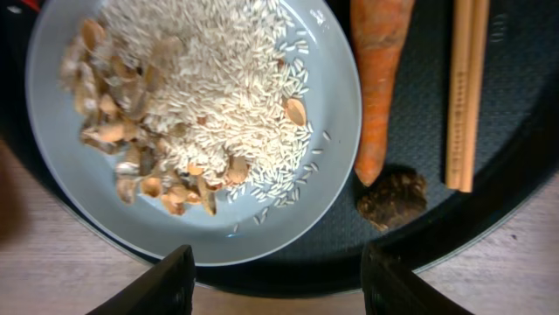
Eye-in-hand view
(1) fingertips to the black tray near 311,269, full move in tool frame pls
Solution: Move 2.3 cm right, 9.3 cm down and 8.0 cm forward.
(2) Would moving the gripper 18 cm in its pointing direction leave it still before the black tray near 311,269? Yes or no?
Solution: No.
